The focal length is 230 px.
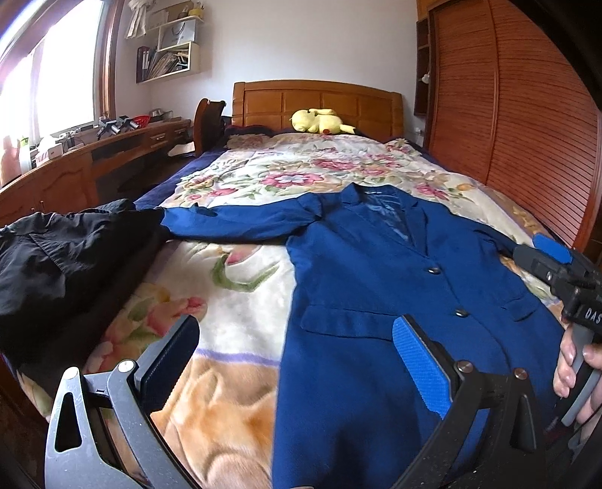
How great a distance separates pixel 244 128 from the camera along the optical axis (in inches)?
56.51

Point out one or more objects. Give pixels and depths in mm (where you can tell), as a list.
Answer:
- blue blazer (376, 286): 296 mm
- cluttered desk (94, 151)
- yellow plush toy (321, 121): 1404 mm
- black garment (64, 256)
- wooden headboard (316, 102): 1483 mm
- slatted wardrobe (526, 132)

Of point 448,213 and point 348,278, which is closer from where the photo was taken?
point 348,278

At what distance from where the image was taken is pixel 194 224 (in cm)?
42.9

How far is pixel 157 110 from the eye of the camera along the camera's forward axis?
4.697 feet

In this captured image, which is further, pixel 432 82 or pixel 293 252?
pixel 432 82

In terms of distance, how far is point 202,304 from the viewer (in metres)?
0.273

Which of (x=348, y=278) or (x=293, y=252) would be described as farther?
(x=293, y=252)

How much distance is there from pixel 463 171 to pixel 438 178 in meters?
0.477

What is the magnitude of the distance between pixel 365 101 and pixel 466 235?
1581 millimetres

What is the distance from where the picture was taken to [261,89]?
56.65 inches

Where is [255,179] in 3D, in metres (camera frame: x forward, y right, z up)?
(0.716, -0.130, 0.238)

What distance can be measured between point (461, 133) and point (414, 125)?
29.52 inches

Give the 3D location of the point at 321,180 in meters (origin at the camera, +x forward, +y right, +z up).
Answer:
(0.715, 0.084, 0.233)

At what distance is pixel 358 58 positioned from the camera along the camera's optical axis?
4.293 ft

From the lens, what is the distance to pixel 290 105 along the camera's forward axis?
149.5cm

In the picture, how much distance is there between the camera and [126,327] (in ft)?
0.725

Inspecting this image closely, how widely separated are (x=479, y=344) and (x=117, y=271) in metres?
0.469
